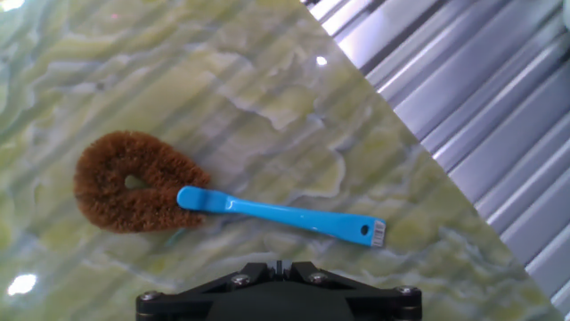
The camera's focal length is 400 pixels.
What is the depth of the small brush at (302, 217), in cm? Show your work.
Physical size ≈ 18.2 cm
Opposite edges: (178, 192), (384, 234)
Size in the image = √((384 − 178)² + (234 − 192)²) = 210 px
Depth = focal length × physical size ÷ size in the image = 400 × 18.2 ÷ 210 = 34.7 cm
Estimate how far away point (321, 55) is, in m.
0.371
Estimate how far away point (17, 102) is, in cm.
34.6
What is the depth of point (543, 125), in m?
0.390
